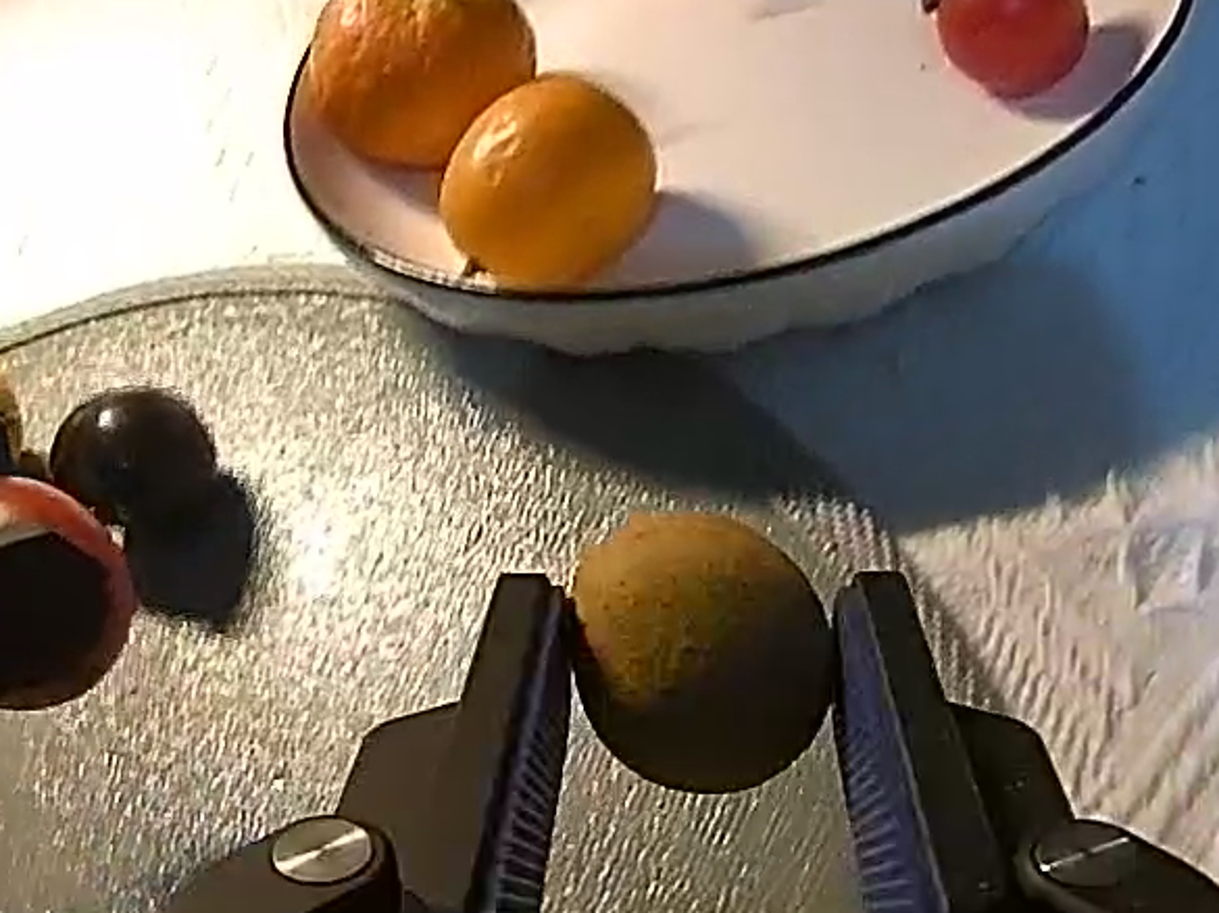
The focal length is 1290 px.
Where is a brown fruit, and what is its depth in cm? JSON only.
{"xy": [705, 653], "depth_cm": 11.2}
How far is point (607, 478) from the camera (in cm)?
19.1
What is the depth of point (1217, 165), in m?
0.21
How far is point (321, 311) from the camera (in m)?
0.24
